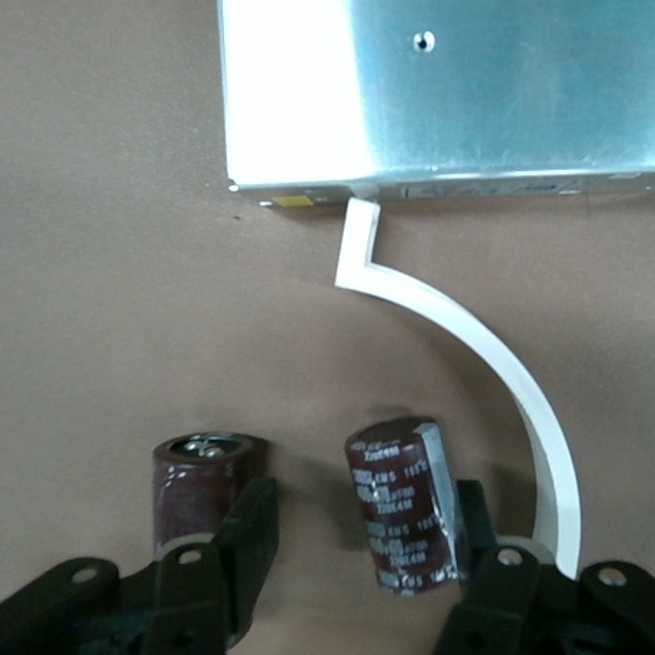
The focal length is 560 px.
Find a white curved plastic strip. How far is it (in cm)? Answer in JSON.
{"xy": [498, 353], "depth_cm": 15.8}
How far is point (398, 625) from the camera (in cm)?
19.1
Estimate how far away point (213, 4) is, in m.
0.174
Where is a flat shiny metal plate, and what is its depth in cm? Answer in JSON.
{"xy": [481, 79], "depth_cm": 13.9}
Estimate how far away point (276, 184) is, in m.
0.142
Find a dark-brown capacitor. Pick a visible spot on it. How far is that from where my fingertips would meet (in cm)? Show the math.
Where the fingertips would meet: at (363, 527), depth: about 16.4 cm
Dark-brown capacitor: at (398, 500), depth: about 15.7 cm
Forward = object depth - fingertip depth = 15.7 - 16.4 = -0.7 cm
Right of the fingertips: about 1.0 cm
Down from the fingertips: about -1.1 cm
Total distance = sqrt(forward^2 + right^2 + down^2) = sqrt((-0.7)^2 + 1.0^2 + (-1.1)^2) = 1.6 cm
